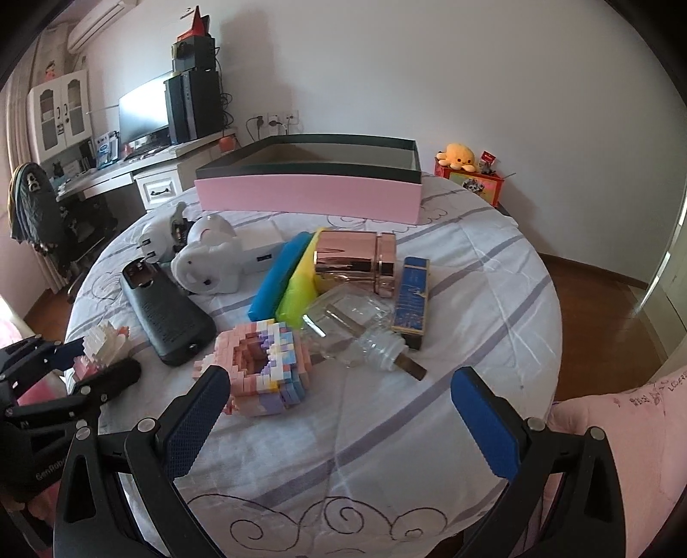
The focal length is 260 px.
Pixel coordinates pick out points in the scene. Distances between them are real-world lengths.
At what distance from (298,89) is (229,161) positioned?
1096mm

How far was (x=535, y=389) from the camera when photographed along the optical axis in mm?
119

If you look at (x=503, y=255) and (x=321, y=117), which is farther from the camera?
(x=321, y=117)

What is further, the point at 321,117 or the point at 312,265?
the point at 321,117

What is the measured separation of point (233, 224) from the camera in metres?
0.273

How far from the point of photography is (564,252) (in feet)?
4.474

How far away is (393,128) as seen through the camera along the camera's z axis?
1.136 meters

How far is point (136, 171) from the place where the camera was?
34.23 inches

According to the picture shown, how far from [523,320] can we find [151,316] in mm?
270

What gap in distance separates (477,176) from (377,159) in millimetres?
889

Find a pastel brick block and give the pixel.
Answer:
[262, 369]

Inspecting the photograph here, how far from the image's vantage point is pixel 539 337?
0.149 m

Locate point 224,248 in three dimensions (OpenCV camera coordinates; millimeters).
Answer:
(-78, -32, 168)

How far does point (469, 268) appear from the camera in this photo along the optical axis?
208 mm

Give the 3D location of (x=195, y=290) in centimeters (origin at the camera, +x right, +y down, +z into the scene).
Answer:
(-10.9, -0.3, 18.2)

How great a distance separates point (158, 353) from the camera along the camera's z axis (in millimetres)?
136

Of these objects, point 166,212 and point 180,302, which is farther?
point 166,212

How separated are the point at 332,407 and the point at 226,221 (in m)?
0.165
